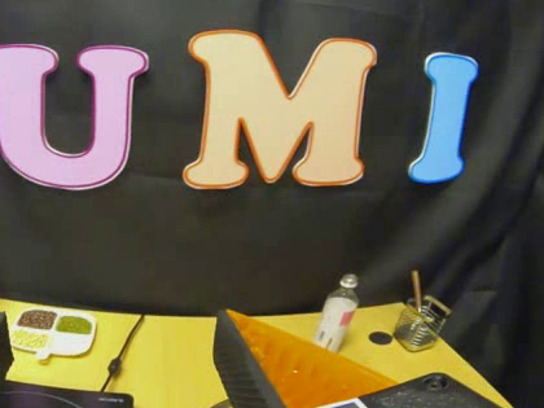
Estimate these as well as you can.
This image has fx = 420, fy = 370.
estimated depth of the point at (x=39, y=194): 26.4 inches.
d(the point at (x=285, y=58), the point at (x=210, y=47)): 5.5 inches.
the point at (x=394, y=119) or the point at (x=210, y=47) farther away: The point at (x=394, y=119).
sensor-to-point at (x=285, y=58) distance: 27.7 inches.
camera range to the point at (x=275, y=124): 28.6 inches.
